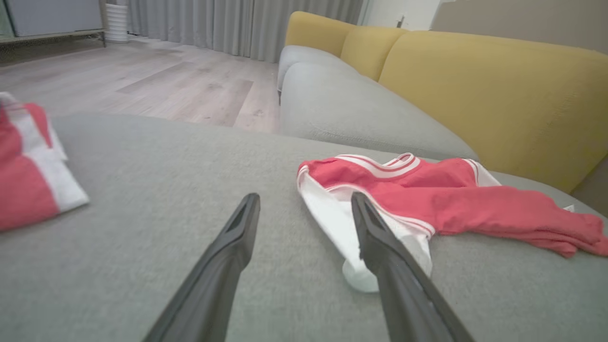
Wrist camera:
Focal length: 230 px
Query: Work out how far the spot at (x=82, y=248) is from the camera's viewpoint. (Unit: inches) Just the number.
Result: 6.1
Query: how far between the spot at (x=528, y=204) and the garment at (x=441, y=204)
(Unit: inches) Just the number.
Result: 6.0
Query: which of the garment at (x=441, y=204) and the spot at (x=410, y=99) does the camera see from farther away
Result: spot at (x=410, y=99)
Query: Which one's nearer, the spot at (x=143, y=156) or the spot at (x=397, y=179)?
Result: spot at (x=143, y=156)
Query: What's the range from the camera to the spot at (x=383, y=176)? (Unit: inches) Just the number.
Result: 11.5
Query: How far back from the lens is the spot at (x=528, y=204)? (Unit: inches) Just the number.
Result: 11.6
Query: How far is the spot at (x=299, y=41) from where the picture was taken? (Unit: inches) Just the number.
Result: 97.1
